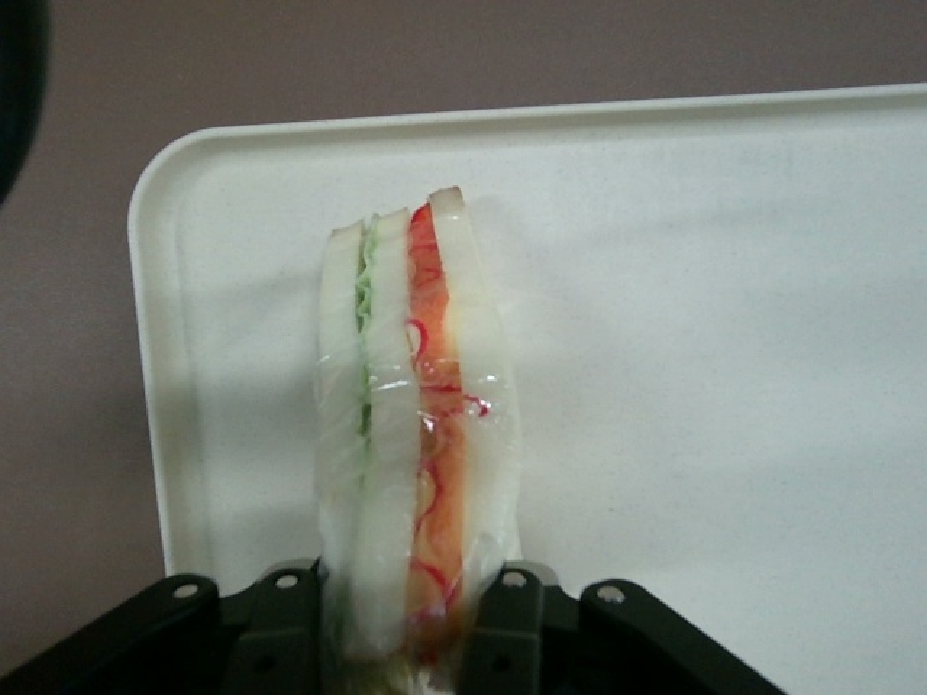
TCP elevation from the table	4.4 cm
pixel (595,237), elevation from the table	0.0 cm
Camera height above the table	20.3 cm
